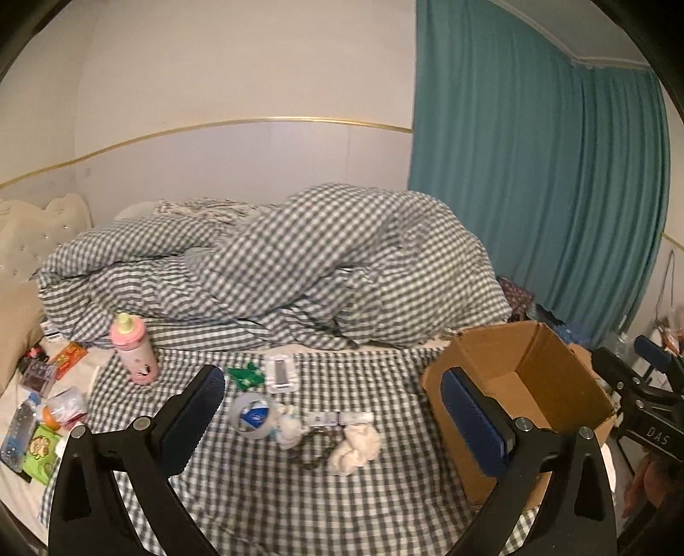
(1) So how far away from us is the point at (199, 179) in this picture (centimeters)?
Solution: approximately 114.8 cm
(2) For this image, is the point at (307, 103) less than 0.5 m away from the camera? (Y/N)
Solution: N
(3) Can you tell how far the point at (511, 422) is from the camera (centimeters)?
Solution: approximately 6.5 cm
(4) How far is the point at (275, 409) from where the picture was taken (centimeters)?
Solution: approximately 40.5 cm
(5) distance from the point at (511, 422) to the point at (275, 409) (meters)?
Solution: approximately 0.403 m
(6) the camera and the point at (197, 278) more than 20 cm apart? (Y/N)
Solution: Y
